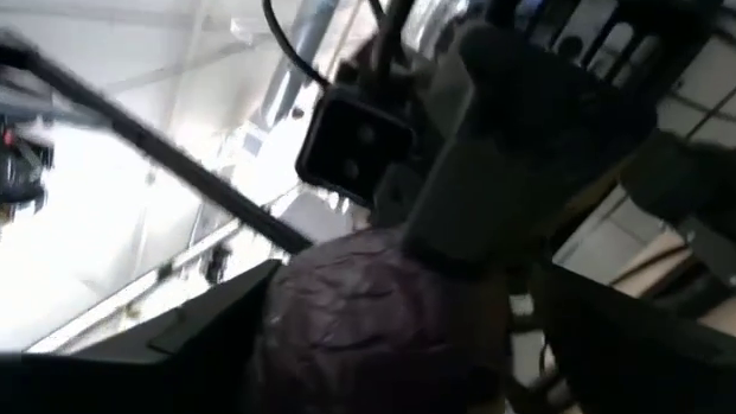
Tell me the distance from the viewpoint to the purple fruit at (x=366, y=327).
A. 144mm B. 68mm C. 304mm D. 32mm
B
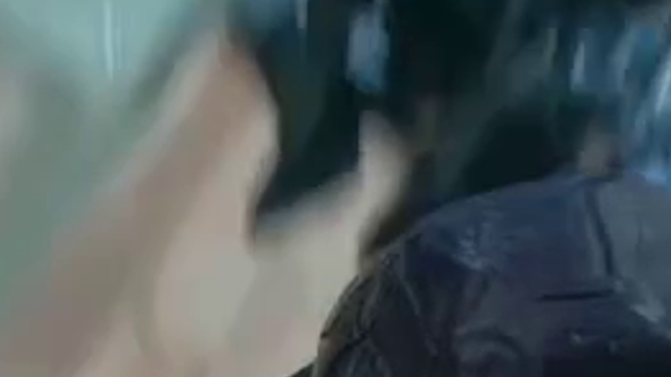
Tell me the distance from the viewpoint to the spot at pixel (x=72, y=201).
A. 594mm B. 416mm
B
